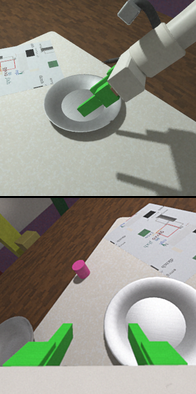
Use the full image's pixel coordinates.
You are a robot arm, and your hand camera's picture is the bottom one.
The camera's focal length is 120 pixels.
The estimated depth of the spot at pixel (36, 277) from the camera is 45.0 cm.
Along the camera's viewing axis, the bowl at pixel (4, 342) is 33.2 cm out.
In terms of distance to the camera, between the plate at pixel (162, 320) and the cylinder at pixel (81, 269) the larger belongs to the cylinder.
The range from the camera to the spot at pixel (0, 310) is 42.4 cm.
